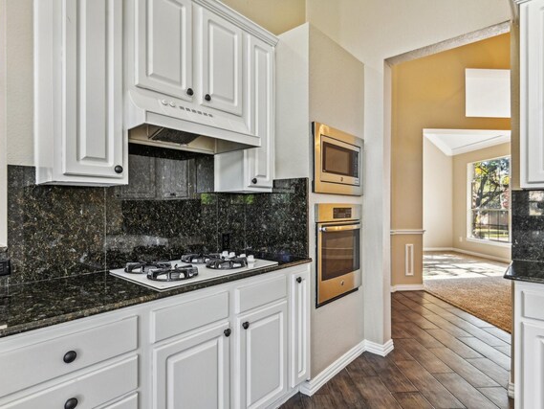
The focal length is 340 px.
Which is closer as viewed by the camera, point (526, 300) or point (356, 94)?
point (526, 300)

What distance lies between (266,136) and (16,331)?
5.85 ft

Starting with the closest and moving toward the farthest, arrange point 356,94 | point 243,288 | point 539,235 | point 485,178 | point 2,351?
point 2,351
point 243,288
point 539,235
point 356,94
point 485,178

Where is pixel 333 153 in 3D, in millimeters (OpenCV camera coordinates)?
(455, -377, 2512)

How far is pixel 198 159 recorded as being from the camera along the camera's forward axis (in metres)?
2.41

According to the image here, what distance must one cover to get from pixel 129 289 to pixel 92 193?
67 cm

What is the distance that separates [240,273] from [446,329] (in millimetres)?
2796

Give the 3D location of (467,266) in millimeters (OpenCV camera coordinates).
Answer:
(4118, 1306, 7135)

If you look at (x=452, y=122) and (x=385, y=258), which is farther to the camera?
(x=452, y=122)

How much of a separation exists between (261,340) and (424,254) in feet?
27.4

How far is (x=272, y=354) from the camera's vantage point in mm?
2014

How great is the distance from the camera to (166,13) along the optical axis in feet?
5.91

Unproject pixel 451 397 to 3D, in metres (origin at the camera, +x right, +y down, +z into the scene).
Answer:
(1.21, 1.30, 2.29)

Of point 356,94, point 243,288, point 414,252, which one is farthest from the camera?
point 414,252

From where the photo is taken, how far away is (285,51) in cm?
244

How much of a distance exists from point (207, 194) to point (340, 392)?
1.68 meters

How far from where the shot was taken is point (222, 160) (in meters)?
2.45

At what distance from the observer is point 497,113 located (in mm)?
6198

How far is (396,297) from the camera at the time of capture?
480 cm

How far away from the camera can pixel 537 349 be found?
1683 millimetres

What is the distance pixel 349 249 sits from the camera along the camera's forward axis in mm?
2747

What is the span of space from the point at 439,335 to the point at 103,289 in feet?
10.5

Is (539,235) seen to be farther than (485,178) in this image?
No
